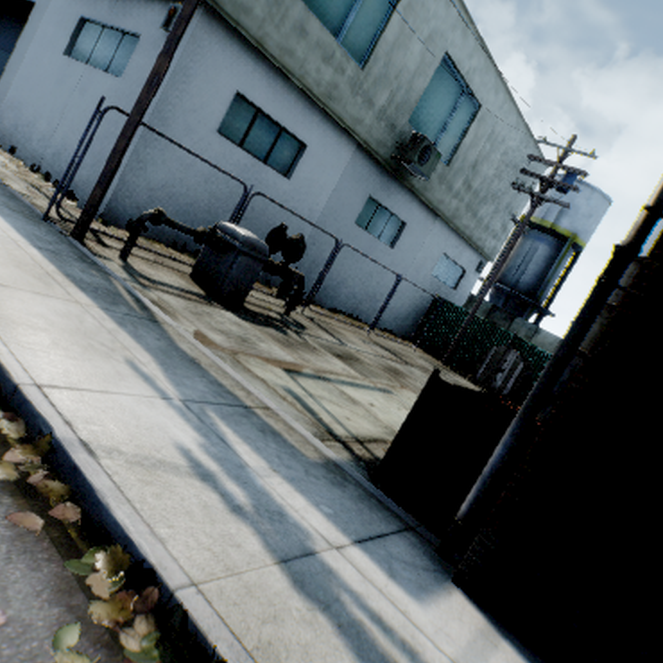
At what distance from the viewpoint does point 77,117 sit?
1264 cm

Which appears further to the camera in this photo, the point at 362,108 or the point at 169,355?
the point at 362,108

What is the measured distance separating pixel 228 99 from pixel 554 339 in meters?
21.1

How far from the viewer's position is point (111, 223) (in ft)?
38.7

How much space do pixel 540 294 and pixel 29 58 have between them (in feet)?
96.4

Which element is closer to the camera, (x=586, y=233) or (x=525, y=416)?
(x=525, y=416)

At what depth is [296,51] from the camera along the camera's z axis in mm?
12955

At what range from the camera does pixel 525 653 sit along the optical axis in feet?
13.4

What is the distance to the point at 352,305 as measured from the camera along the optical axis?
66.5ft

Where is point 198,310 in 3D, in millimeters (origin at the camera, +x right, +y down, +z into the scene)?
(-2064, -336, 8690)

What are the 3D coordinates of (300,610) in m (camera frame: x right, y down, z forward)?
(-0.17, 1.46, 3.12)

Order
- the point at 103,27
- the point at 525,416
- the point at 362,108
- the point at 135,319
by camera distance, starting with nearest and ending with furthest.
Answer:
1. the point at 525,416
2. the point at 135,319
3. the point at 103,27
4. the point at 362,108

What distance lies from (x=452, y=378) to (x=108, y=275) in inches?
549

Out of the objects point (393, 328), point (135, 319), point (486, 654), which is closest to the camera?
point (486, 654)

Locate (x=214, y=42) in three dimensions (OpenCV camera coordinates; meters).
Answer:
(-2.45, -6.05, 11.48)

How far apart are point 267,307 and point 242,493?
9107mm

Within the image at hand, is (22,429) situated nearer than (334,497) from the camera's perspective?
Yes

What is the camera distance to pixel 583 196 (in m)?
34.3

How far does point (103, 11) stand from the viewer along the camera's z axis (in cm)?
1291

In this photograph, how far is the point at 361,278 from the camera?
19.9 metres

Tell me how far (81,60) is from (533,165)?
756 inches

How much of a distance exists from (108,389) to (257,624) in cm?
226

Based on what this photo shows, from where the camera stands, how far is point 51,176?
12769 millimetres
